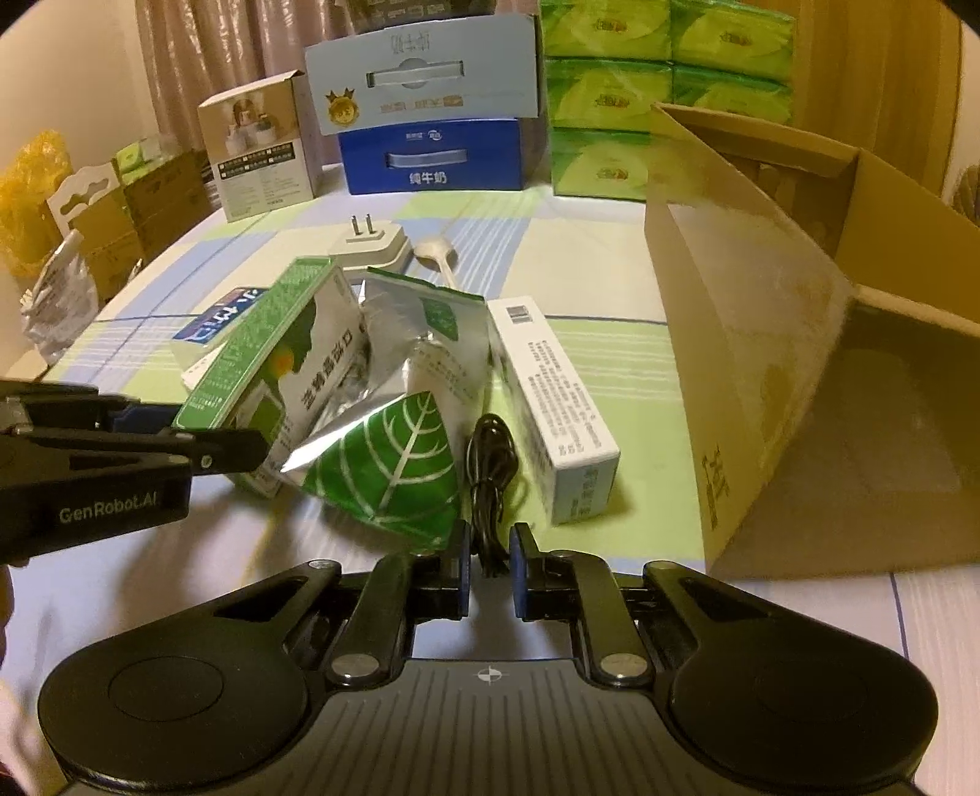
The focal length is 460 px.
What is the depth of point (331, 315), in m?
0.215
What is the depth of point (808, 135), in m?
0.262
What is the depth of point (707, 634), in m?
0.060
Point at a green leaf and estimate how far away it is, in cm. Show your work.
Pixel: (389, 471)
Edge pixels: (368, 522), (433, 396)
Size in the image = √((433 − 368)² + (522 − 396)²) = 142 px
Physical size ≈ 5.8 cm
Distance from the camera = focal length × physical size / size in the image = 460 × 5.8 / 142 = 18.8 cm
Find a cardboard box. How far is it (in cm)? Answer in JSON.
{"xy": [832, 379], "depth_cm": 8.6}
